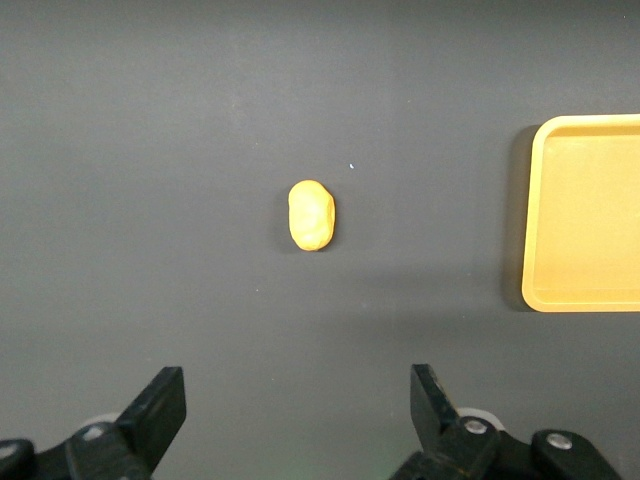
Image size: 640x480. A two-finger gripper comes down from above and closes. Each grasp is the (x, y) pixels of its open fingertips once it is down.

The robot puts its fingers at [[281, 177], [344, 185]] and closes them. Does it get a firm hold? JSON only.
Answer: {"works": false, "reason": "slips"}

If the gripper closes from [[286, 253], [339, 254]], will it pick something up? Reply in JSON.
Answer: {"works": false, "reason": "slips"}

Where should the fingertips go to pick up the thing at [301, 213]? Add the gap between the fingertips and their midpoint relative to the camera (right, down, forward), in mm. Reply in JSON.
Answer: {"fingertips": [[283, 216], [341, 214]], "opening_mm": 80, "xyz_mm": [-15, -40, 535]}

